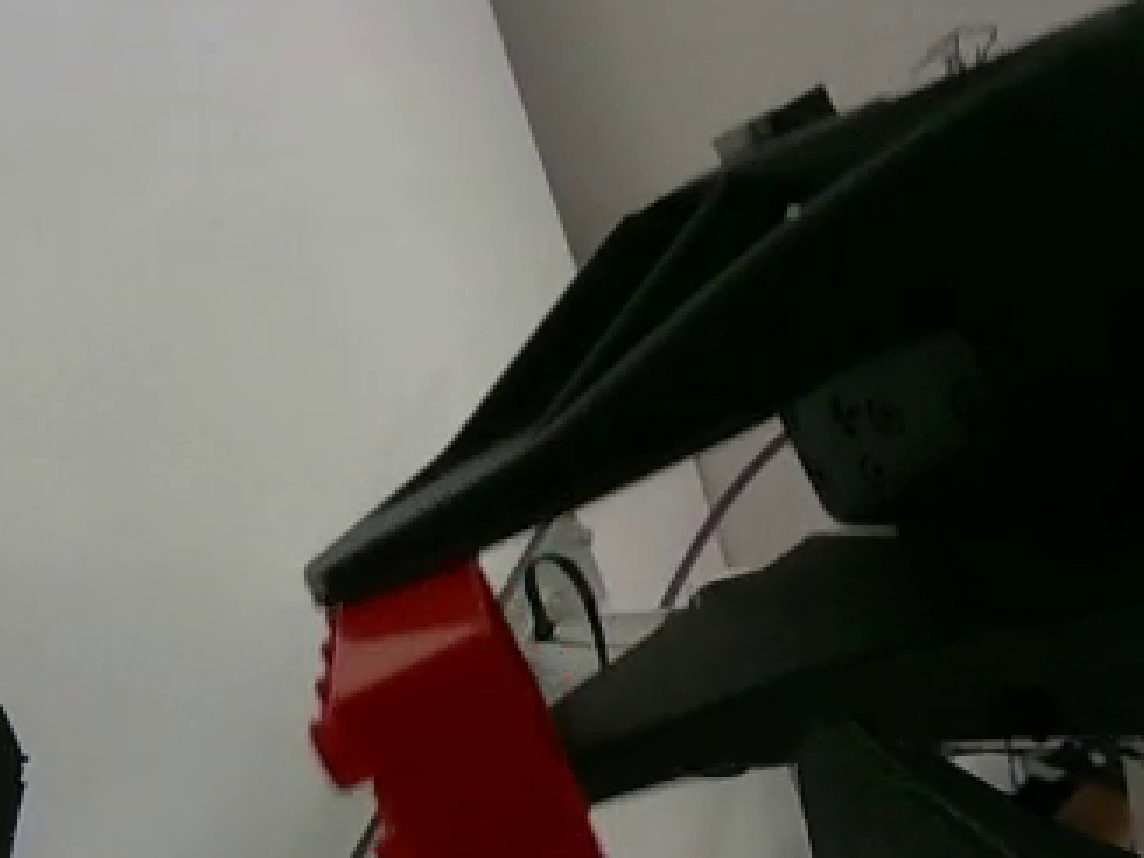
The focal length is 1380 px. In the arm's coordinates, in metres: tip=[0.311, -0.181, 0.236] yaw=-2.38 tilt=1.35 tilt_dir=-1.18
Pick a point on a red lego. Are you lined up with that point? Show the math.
Red lego: pixel (432, 705)
Going straight down, the gripper lands at: (402, 739)
Gap right in the image ≈ -0.001 m
Gap up in the image ≈ 0.004 m
Image right, in the arm's axes = (cos(yaw), sin(yaw)) = (cos(-2.38), sin(-2.38)) = (-0.724, -0.690)
Image up, in the arm's axes = (-sin(yaw), cos(yaw)) = (0.690, -0.724)
Move = gap right × image right + gap up × image up = -0.001 × (-0.724, -0.690) + 0.004 × (0.690, -0.724) = (0.003, -0.002) m
Goal = tip + move = (0.311, -0.181) + (0.003, -0.002) = (0.314, -0.183) m
Distance to move = √(0.003² + (-0.002)²) = 0.004 m
Lined up (within 0.02 m)? 0.004 < 0.02, so yes
